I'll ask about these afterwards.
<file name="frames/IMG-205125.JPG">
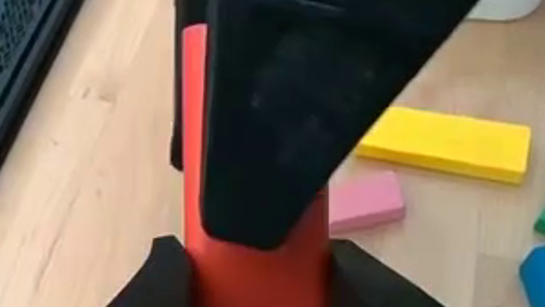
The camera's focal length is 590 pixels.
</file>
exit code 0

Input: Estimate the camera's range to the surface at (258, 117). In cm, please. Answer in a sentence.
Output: The surface at (258, 117) sits about 7.8 centimetres away.
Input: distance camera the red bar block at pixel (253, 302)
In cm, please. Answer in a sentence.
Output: Its depth is about 9.5 centimetres.
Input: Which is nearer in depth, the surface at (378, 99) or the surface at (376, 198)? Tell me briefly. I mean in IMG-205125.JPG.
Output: Looks like the surface at (378, 99).
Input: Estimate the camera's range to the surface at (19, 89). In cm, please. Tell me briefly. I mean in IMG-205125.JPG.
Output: 39.4 centimetres, roughly.
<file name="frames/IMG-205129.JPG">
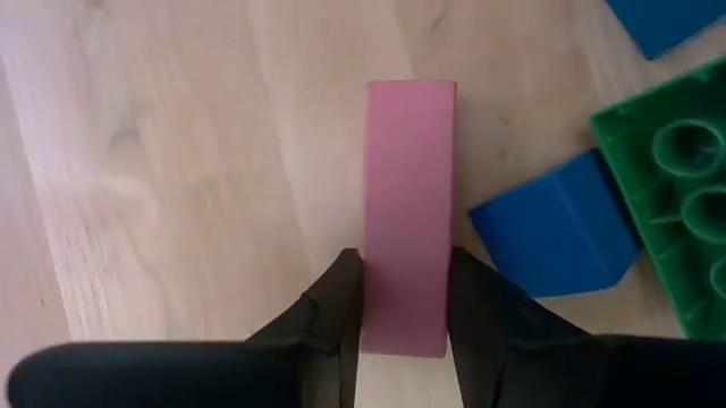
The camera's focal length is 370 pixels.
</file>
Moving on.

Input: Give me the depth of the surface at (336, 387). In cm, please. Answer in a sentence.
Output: Its depth is about 6.0 centimetres.
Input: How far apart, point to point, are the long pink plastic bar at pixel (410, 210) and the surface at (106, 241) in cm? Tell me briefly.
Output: Roughly 9.8 centimetres.
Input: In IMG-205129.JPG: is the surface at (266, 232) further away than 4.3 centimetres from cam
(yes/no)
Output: Yes
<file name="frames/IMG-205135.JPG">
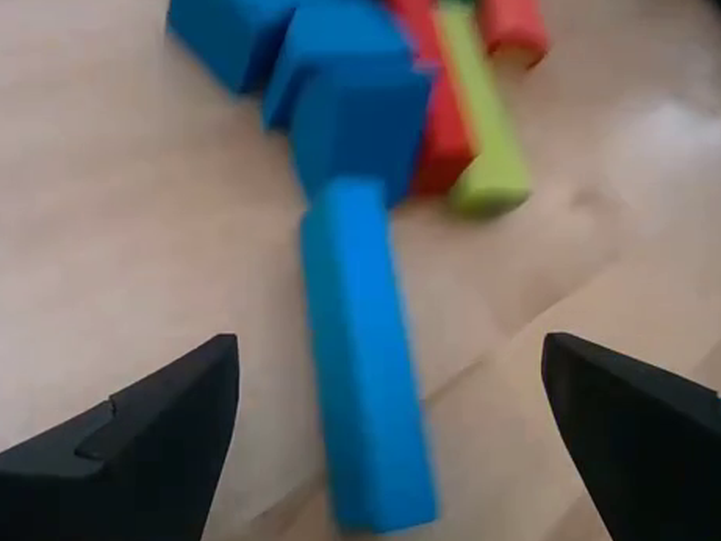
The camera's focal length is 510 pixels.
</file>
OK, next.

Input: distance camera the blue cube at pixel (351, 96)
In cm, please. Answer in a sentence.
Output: Its depth is about 12.1 centimetres.
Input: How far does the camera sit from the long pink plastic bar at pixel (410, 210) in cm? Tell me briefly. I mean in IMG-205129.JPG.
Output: Looks like 9.0 centimetres.
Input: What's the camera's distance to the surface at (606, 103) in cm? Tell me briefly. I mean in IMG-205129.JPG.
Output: 9.0 centimetres or so.
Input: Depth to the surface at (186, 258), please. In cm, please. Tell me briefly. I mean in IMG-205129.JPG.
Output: Depth: 11.2 centimetres.
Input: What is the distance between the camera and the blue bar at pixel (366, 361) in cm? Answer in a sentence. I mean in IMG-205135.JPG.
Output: The depth is 10.8 centimetres.
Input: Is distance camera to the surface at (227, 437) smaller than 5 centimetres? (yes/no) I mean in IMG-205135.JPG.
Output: No
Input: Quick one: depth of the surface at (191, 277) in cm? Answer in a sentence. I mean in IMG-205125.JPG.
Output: Its depth is about 9.1 centimetres.
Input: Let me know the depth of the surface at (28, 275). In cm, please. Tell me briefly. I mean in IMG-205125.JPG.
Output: About 34.2 centimetres from the camera.
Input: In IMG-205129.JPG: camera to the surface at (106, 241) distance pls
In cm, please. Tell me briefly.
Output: Depth: 11.7 centimetres.
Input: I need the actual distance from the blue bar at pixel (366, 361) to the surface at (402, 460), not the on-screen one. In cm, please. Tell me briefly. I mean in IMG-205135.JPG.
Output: About 2.1 centimetres, straight-line.
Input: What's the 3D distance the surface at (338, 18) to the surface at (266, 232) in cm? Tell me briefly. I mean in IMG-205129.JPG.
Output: About 6.3 centimetres apart.
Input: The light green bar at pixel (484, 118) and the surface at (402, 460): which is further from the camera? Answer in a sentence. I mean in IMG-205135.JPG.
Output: The light green bar at pixel (484, 118) is more distant.
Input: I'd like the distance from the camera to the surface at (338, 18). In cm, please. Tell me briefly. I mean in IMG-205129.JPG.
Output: Looks like 9.9 centimetres.
